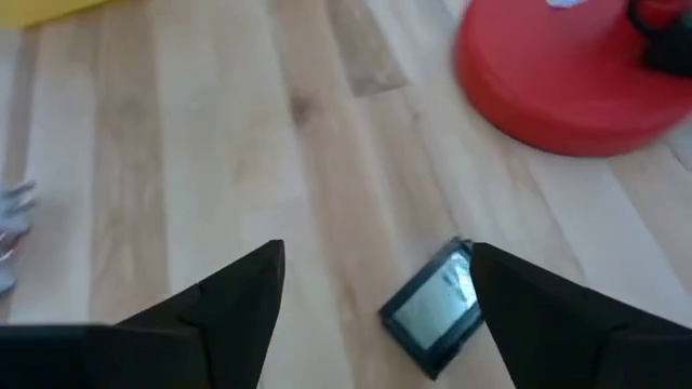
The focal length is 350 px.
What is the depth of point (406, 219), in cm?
20.1
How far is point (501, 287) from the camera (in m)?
0.089
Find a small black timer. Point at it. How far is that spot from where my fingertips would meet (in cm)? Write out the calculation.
Where the fingertips would meet: at (380, 257), depth ~ 10.9 cm
Small black timer: at (430, 318), depth ~ 17.0 cm
Forward = object depth - fingertip depth = 17.0 - 10.9 = 6.1 cm
Right of the fingertips ~ 3.0 cm
Down from the fingertips ~ 4.0 cm
Distance = sqrt(forward**2 + right**2 + down**2) = sqrt(6.1**2 + 3.0**2 + 4.0**2) = 7.9 cm
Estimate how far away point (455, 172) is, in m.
0.210
